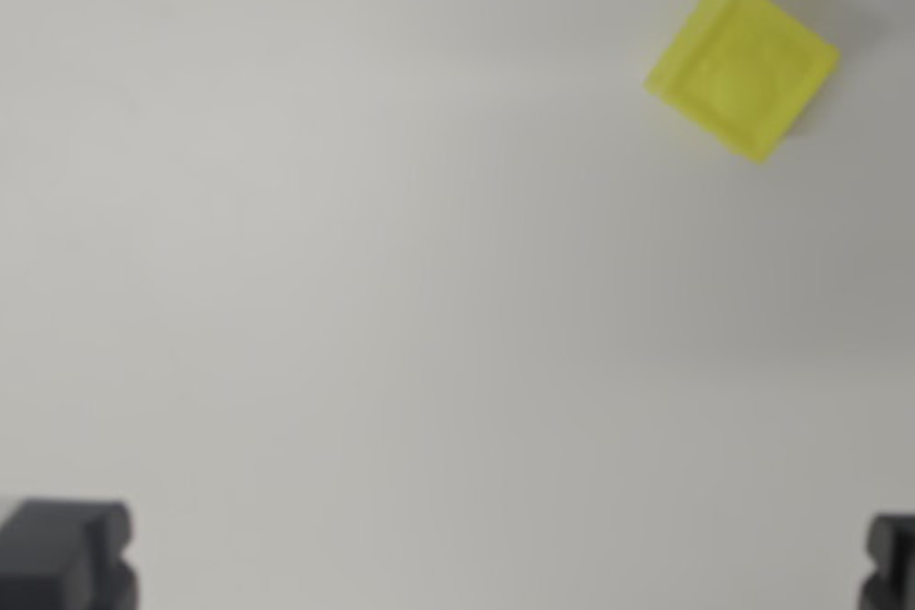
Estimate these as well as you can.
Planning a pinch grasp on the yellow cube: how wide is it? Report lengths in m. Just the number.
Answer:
0.059
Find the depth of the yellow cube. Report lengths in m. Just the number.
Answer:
0.382
